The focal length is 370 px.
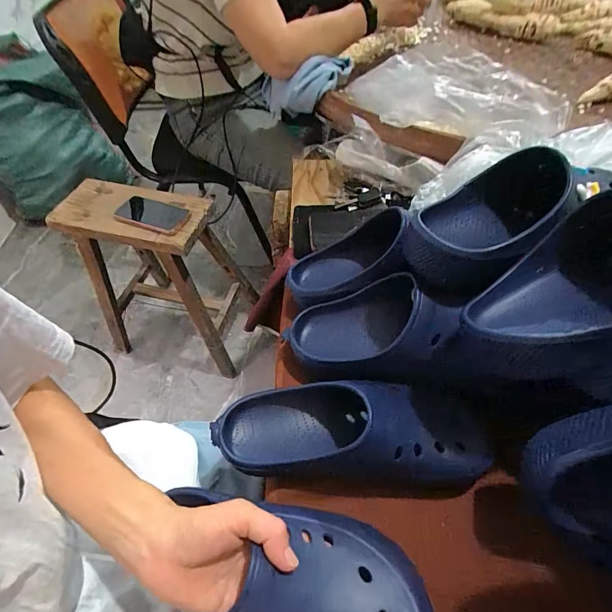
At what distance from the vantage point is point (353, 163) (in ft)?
2.000

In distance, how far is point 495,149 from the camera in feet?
1.492

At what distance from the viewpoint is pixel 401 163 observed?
567 mm

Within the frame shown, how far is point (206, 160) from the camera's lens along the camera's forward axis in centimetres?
107.3

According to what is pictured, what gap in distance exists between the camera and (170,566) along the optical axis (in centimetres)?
25.5

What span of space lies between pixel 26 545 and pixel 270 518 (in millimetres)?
164

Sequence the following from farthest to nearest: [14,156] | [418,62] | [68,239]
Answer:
1. [68,239]
2. [14,156]
3. [418,62]

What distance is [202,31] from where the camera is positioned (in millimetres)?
863

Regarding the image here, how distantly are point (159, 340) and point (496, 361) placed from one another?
1151 millimetres

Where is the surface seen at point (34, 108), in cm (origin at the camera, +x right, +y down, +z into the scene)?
(-106.6, -77.3, 145.0)

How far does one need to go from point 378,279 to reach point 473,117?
287 millimetres

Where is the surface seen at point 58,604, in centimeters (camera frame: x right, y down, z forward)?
(-18.6, 22.5, 27.9)

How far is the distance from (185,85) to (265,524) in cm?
104.0

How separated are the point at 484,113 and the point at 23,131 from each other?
1.675 meters

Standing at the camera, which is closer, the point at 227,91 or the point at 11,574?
the point at 11,574

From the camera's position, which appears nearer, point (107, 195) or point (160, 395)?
point (107, 195)

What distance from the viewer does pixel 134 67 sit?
1080 millimetres

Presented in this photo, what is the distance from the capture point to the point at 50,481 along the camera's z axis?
0.301m

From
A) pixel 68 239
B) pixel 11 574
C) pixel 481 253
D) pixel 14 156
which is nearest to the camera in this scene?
pixel 11 574

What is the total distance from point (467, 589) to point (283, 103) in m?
0.858

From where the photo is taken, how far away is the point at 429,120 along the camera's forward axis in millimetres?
544

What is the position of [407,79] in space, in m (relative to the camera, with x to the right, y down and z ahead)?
(0.152, -0.339, 0.552)

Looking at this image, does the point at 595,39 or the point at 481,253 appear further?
the point at 595,39
